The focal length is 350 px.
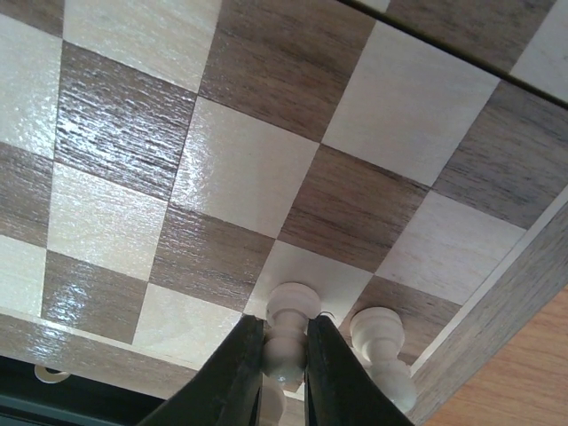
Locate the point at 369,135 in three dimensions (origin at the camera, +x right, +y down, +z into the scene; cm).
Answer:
(2.0, -1.8, 8.2)

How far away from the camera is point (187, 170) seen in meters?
0.088

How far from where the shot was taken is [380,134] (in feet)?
0.269

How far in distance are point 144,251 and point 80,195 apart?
2.3 cm

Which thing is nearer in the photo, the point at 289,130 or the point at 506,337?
the point at 289,130

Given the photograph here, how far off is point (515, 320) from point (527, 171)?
0.051 metres

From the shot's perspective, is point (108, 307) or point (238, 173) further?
point (108, 307)

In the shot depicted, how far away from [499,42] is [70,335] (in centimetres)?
14.9

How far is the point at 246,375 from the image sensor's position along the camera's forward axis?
63 mm

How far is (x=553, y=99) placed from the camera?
0.077 m

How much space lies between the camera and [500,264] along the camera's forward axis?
98 mm

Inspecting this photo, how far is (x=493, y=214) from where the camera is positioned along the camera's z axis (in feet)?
0.298

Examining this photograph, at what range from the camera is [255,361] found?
0.241 ft

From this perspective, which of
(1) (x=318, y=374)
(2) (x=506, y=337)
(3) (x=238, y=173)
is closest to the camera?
(1) (x=318, y=374)

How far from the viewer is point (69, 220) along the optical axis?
9.6 centimetres

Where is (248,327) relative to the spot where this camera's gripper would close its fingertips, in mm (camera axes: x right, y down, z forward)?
(-9, -8, -16)

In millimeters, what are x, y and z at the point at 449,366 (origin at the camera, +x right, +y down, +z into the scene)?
(57, 53, 118)

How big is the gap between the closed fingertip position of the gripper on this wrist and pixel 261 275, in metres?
0.019

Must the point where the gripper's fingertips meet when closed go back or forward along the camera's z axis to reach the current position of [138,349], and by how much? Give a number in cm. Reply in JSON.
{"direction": "forward", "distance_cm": 2.5}

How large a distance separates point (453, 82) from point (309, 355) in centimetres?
7.0

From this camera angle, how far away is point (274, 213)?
0.093 metres

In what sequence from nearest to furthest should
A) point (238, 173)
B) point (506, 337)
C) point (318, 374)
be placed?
point (318, 374), point (238, 173), point (506, 337)

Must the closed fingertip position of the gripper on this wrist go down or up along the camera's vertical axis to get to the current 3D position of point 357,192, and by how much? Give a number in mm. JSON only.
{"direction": "up", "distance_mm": 39}

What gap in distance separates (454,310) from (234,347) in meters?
0.073

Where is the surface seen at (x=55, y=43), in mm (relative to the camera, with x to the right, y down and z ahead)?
(-50, -37, 75)

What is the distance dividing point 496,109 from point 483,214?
1.07 inches

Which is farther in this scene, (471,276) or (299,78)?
(471,276)
